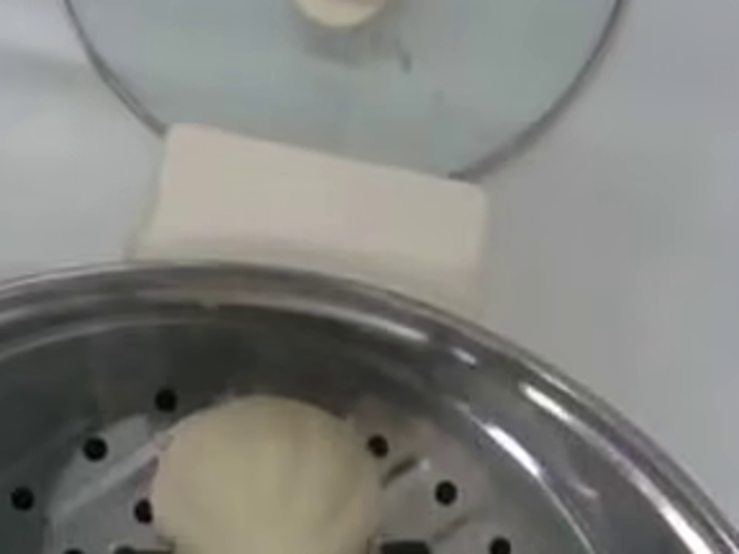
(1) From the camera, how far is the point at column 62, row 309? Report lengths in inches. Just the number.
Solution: 9.3
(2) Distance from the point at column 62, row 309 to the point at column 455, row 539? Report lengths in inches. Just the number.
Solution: 5.4
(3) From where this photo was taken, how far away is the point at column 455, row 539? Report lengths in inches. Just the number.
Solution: 10.1
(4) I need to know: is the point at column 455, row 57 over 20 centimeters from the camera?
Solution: Yes.
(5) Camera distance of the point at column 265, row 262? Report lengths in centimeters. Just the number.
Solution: 24.8
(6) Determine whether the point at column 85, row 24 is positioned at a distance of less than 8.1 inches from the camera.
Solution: No.
